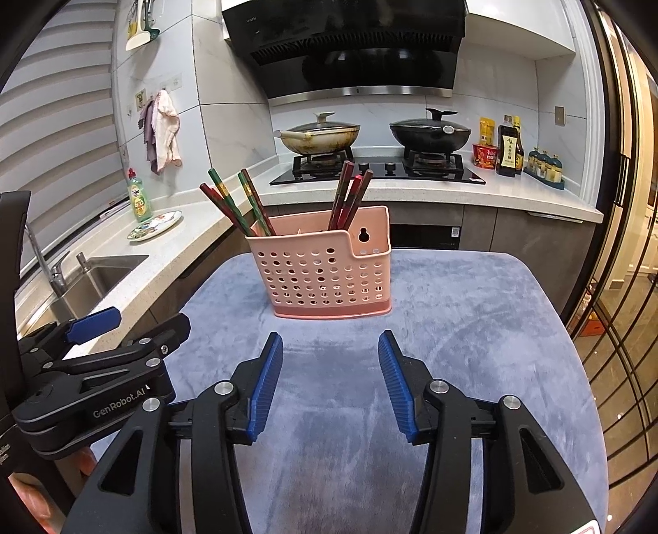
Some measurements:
Q: Please report the distance between the lens and the surface at x=533, y=150.
A: 912 mm
Q: What's the distance from my viewpoint to the surface at x=363, y=238?
A: 358 mm
Q: Which of the surface at x=192, y=178 and the surface at x=238, y=416 is the camera farther from?
A: the surface at x=192, y=178
